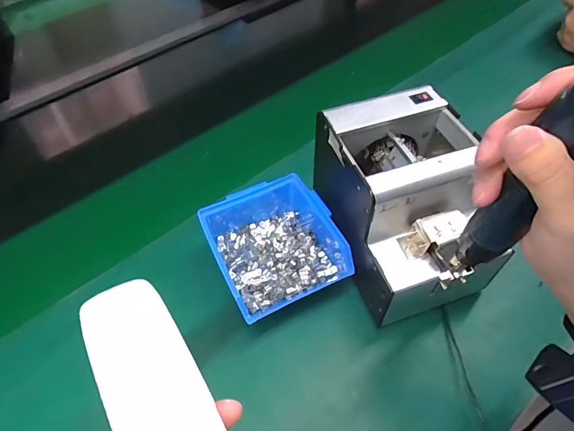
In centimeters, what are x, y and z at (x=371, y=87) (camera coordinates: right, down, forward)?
(15.0, -22.8, 69.6)

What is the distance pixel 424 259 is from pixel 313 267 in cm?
11.5

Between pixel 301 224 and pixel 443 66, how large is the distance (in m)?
0.424

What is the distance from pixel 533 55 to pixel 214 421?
32.65 inches

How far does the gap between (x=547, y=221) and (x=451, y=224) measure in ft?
0.500

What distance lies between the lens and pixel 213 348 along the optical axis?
0.383 metres

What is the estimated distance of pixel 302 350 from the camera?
0.390 m

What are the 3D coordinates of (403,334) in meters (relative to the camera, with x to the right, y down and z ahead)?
(0.119, 0.121, 0.397)

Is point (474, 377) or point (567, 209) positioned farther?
point (474, 377)

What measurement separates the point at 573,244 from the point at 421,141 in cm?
24.6

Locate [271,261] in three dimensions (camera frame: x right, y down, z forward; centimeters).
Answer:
(-1.7, 5.1, 42.7)

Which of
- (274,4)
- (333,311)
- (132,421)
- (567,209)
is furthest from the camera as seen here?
(274,4)

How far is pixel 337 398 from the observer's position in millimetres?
359

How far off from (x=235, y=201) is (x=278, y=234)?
65mm

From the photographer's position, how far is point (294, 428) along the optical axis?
340mm

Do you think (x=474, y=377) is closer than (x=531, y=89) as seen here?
No

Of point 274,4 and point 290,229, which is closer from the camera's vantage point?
point 290,229

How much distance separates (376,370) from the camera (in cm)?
37.5

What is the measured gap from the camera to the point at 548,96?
0.628ft

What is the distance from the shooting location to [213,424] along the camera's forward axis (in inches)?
6.69

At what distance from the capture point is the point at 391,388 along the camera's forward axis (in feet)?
1.195

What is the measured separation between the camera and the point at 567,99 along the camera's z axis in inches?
7.16

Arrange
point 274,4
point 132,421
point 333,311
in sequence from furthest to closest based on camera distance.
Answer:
point 274,4 → point 333,311 → point 132,421
